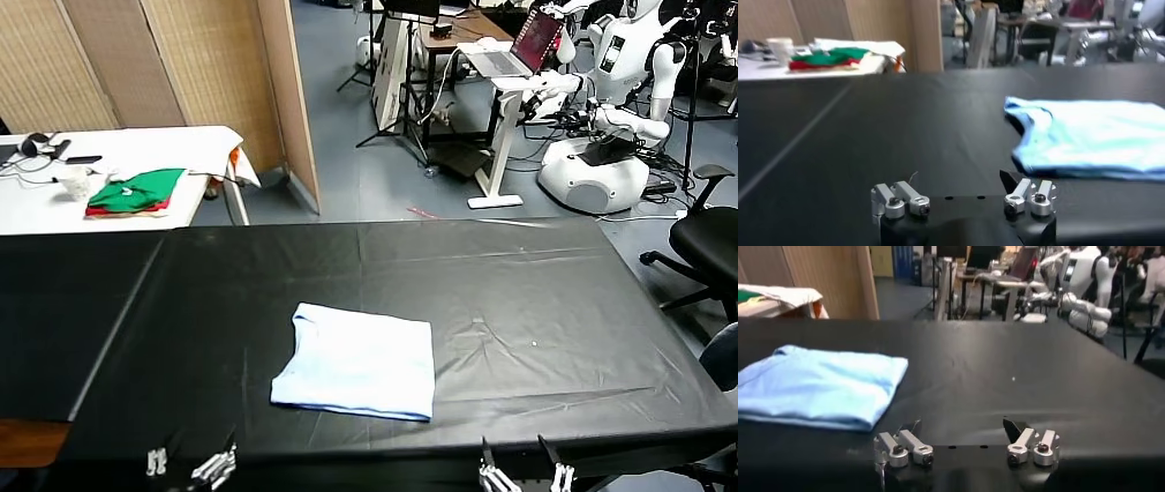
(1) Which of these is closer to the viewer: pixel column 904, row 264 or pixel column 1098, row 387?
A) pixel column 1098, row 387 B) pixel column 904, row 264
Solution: A
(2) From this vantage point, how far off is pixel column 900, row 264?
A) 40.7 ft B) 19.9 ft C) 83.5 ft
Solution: B
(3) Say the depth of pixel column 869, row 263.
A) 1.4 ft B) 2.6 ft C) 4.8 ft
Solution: C
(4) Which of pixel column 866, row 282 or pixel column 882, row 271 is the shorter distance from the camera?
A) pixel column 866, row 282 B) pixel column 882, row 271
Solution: A
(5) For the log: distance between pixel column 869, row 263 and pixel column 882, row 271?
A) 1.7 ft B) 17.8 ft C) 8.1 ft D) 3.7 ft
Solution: B
